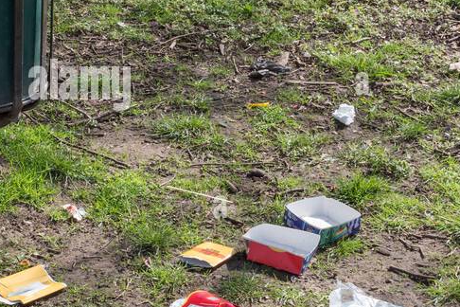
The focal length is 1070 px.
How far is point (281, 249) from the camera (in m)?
4.055
